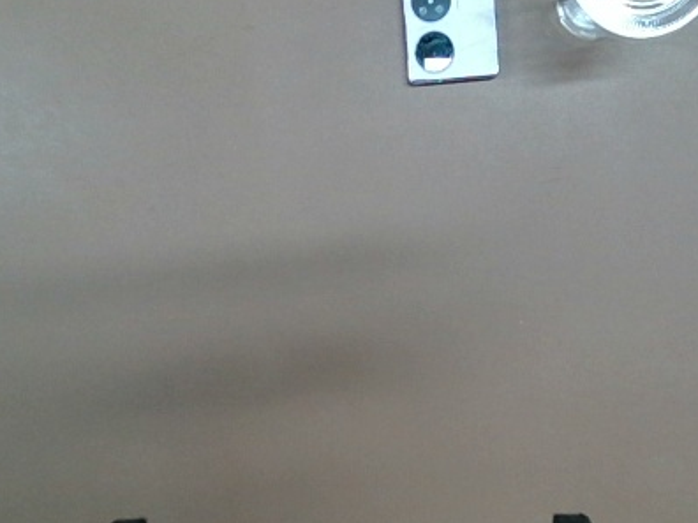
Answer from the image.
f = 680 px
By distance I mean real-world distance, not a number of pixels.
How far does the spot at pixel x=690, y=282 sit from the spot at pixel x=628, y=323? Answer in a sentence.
It's about 6.4 centimetres.

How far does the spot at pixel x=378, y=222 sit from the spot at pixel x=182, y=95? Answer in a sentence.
It's about 20.1 centimetres.

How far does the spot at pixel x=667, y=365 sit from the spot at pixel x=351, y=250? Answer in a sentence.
It's about 30.3 centimetres.

